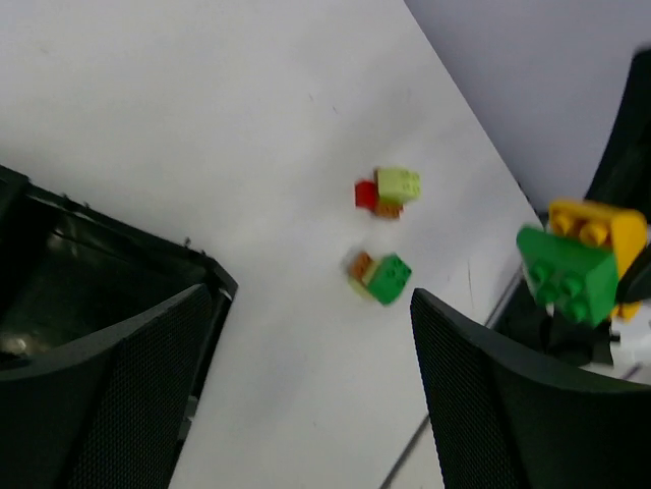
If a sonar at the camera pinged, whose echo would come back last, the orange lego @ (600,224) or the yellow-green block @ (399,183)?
The yellow-green block.
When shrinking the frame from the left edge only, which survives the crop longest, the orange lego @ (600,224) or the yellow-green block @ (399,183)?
The orange lego.
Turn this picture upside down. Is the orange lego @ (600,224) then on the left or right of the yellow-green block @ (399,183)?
Left.
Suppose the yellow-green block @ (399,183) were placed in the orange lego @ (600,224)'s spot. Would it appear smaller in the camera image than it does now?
No.
